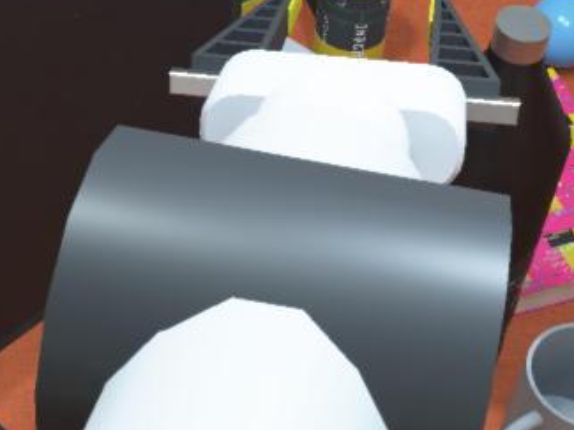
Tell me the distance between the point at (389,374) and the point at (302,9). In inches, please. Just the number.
34.9
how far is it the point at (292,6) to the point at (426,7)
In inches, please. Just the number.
24.7
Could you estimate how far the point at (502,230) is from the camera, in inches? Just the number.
10.8
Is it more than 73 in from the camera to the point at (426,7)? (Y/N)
N
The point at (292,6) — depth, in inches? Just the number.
20.5
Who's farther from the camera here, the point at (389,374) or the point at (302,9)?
point at (302,9)
